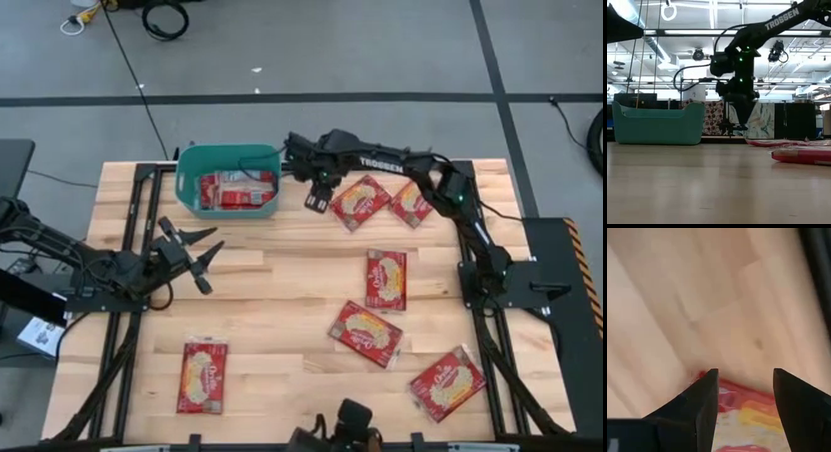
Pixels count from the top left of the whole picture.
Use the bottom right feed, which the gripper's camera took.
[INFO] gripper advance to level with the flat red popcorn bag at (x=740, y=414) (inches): 1.7
